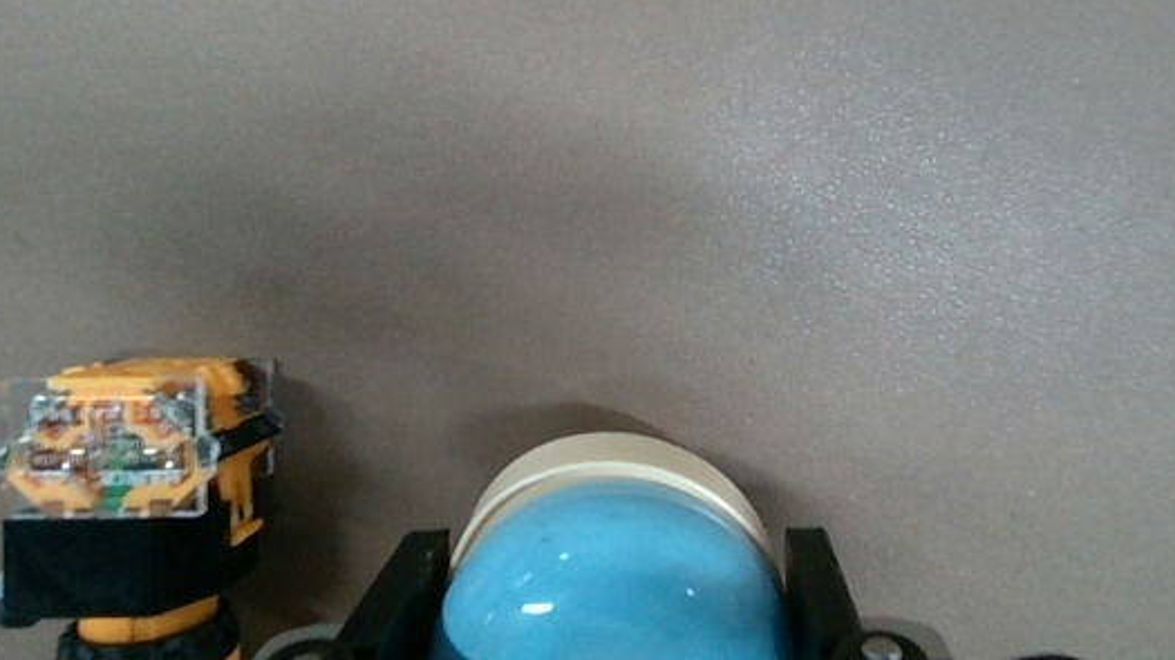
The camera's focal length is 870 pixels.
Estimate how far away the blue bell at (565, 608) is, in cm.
13.5
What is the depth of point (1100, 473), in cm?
17.5
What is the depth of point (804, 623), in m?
0.129
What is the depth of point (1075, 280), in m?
0.172
